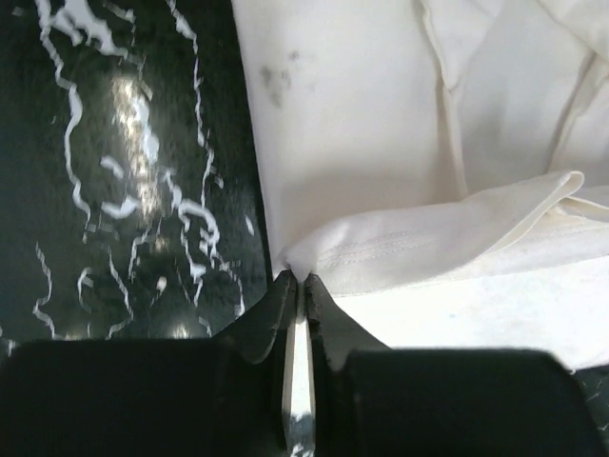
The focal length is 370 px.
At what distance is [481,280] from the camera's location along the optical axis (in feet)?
0.72

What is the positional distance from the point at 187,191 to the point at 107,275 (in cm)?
6.6

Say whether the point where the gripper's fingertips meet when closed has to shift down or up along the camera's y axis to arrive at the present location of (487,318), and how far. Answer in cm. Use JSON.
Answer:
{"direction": "down", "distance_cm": 3.7}

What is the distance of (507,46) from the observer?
16.7 centimetres

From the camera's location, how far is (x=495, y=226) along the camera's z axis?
6.84 inches

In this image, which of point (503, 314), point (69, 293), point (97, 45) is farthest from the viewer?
point (503, 314)

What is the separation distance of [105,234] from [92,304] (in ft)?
0.15

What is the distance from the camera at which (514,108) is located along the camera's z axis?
181 mm

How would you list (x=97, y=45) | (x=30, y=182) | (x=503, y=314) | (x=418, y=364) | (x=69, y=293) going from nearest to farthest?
(x=418, y=364)
(x=97, y=45)
(x=30, y=182)
(x=69, y=293)
(x=503, y=314)

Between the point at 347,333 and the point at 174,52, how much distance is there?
0.13 metres

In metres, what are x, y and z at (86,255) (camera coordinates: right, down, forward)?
(-0.111, 0.012, 0.186)

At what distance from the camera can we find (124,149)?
16.4 centimetres

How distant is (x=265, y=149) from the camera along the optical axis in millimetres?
171

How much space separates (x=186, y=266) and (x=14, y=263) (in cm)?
8.2

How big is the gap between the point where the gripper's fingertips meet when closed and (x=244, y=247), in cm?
6.0

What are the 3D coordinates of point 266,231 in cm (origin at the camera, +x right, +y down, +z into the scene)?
(-2.1, 0.0, 19.7)

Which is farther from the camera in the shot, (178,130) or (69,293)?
(69,293)

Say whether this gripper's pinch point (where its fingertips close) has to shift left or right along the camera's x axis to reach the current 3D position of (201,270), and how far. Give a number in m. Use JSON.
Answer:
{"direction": "left", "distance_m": 0.055}

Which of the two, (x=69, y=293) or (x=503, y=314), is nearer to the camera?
(x=69, y=293)

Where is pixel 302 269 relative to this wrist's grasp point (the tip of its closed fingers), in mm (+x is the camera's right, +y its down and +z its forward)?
(0, -3, 14)

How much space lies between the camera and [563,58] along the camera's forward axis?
17.4 cm

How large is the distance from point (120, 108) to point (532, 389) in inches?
6.73

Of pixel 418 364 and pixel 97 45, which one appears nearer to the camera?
pixel 418 364

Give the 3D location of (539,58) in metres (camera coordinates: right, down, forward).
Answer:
(0.109, -0.081, 0.172)

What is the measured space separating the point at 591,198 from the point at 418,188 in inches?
3.40

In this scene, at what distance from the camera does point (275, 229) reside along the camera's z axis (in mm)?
187

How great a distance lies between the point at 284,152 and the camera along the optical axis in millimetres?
173
